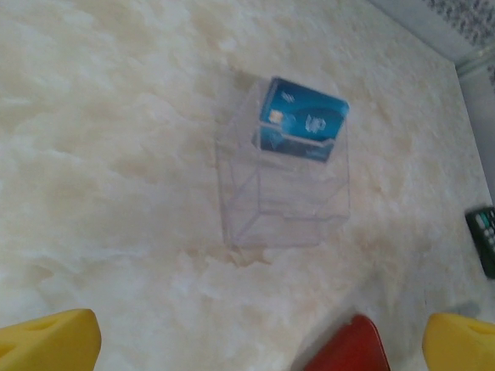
> Test item: indicate whether the blue card at (302, 119) is located left or right of the gripper. Answer in a sentence.
The side of the gripper that the blue card at (302, 119) is on is the right.
> Please report the distance between the lens and the blue card at (302, 119). Answer in a sentence.
The z-distance from the camera to the blue card at (302, 119) is 0.278 m.
